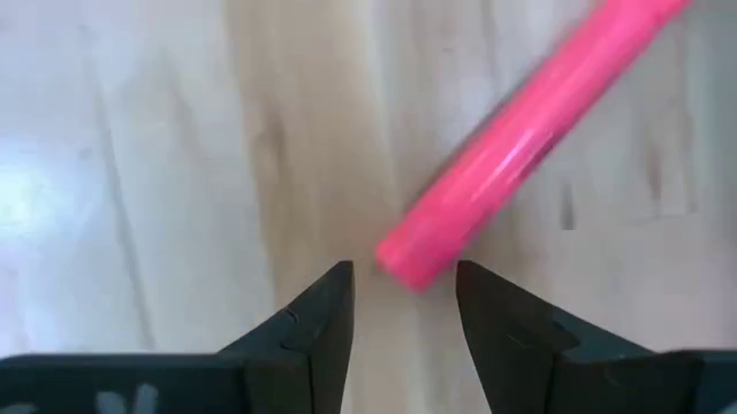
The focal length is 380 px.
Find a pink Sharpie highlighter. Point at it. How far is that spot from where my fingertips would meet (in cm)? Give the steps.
Where the fingertips would meet: pixel (406, 272), depth ~ 10.9 cm
Pink Sharpie highlighter: pixel (472, 191), depth ~ 9.9 cm
Ahead = object depth - fingertip depth = 9.9 - 10.9 = -1.0 cm
Right of the fingertips ~ 1.7 cm
Down from the fingertips ~ -2.3 cm
Total distance = sqrt(ahead**2 + right**2 + down**2) = sqrt((-1.0)**2 + 1.7**2 + (-2.3)**2) = 3.0 cm
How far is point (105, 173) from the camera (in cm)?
11.6
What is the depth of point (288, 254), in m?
0.117
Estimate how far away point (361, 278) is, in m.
0.118
